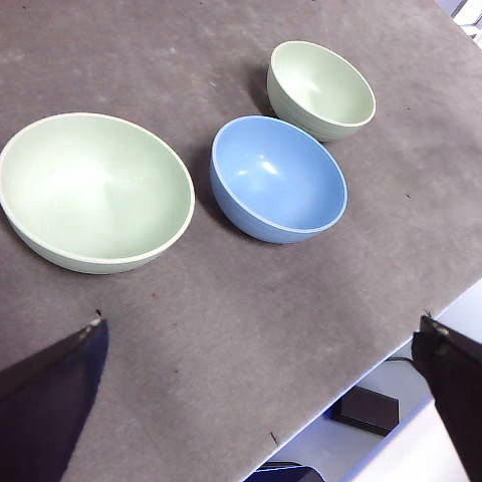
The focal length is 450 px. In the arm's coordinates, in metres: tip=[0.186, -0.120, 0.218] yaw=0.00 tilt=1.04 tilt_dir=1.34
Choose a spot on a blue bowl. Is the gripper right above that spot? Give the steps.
Blue bowl: at (279, 186)
Spot straight below the gripper: (143, 470)
Offset right in the picture ≈ 0.097 m
Offset up in the picture ≈ 0.272 m
Picture right, in the arm's axes = (cos(yaw), sin(yaw)) = (cos(0.00), sin(0.00)) = (1.000, 0.000)
Picture up, in the arm's axes = (-sin(yaw), cos(yaw)) = (0.000, 1.000)
Move = offset right * picture right + offset up * picture up = 0.097 * (1.000, 0.000) + 0.272 * (0.000, 1.000) = (0.097, 0.272) m
Goal = tip + move = (0.186, -0.120) + (0.097, 0.272) = (0.283, 0.152) m
Length of the move = sqrt(0.097^2 + 0.272^2) = 0.289 m
Lined up (within 0.02 m)? 0.289 >= 0.02, so no
